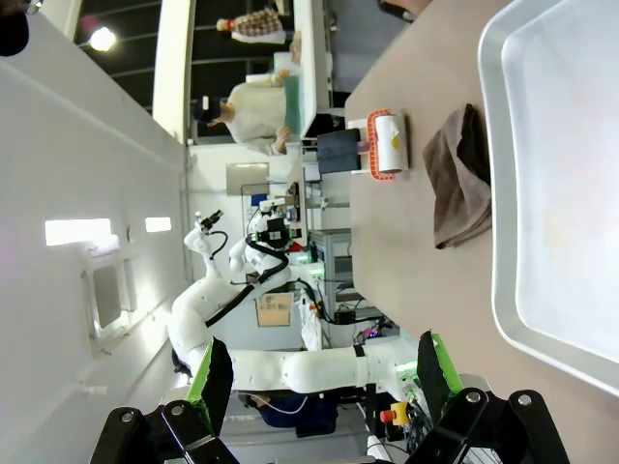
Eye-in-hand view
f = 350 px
Given 0.9 meters, is the surface at [52, 397] nearer the camera than that?
a. No b. Yes
a. No
Camera distance of the surface at [545, 129]?
a. 0.19 meters b. 0.28 meters c. 0.08 meters d. 0.12 meters
b. 0.28 meters
For this image, determine the depth of the surface at [547, 16].
a. 0.12 meters b. 0.07 meters c. 0.24 meters d. 0.03 meters
c. 0.24 meters
distance from camera to the surface at [235, 190]?
a. 3.28 meters b. 5.31 meters
b. 5.31 meters
Distance of the surface at [161, 266] from the lens?
a. 7.70 meters b. 13.96 meters c. 4.25 meters d. 25.32 meters
c. 4.25 meters
